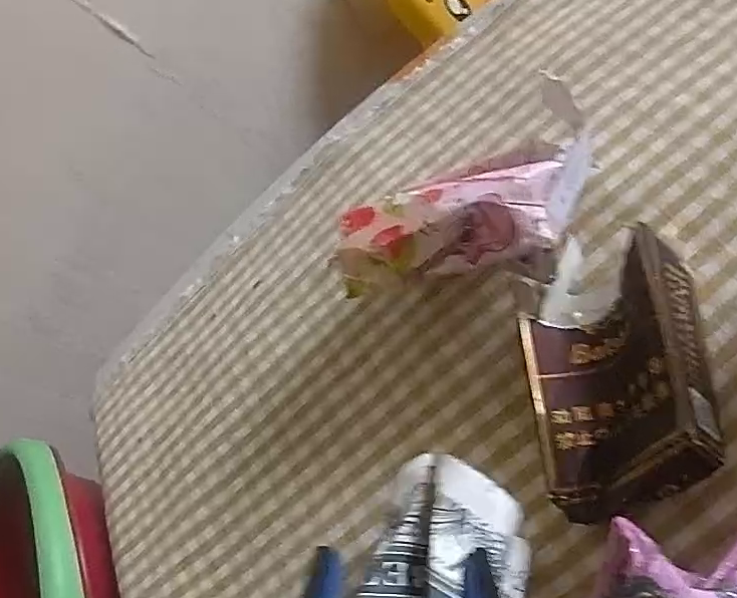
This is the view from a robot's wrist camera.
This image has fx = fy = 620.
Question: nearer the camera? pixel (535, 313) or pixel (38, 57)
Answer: pixel (535, 313)

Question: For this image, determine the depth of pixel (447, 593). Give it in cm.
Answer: 11.1 cm

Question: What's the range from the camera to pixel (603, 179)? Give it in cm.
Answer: 21.4 cm

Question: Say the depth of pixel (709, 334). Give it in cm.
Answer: 16.8 cm

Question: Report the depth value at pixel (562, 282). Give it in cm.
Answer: 18.8 cm

